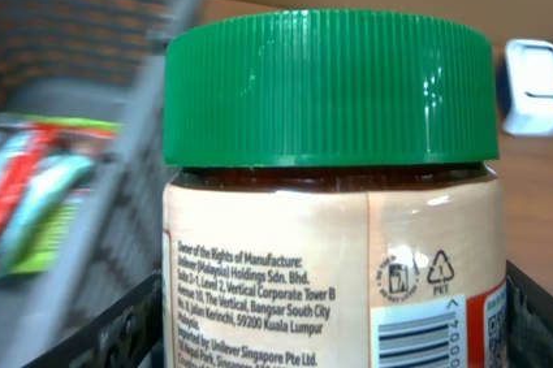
Q: Should the hand be moved left or right to match up with the barcode near (419, 329)?
A: Right.
Q: L/R offset to the ribbed green screw lid near (306, 87) from the tips?
A: 0.4 centimetres left.
Q: Under 3 centimetres from my fingertips to the green-lidded jar near (335, 217)?
A: Nope.
